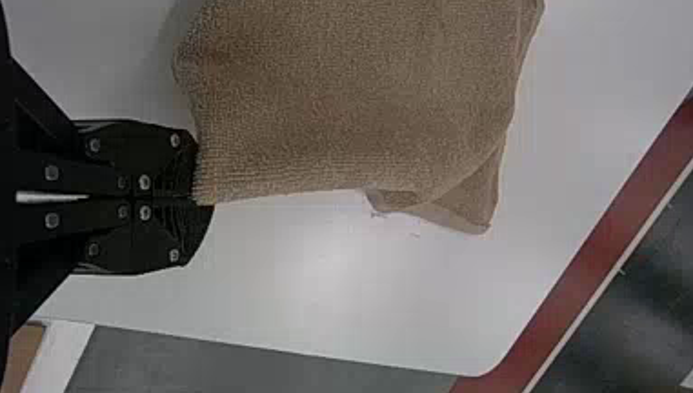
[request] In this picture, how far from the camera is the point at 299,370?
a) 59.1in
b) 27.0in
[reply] a
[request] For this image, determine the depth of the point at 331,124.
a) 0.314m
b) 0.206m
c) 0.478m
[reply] b
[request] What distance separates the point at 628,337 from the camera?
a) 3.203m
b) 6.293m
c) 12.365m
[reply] a
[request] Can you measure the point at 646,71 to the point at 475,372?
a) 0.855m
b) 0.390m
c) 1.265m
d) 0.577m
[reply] b
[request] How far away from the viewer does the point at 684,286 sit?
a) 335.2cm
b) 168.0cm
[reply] a
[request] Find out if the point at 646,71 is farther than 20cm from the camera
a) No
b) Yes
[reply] b
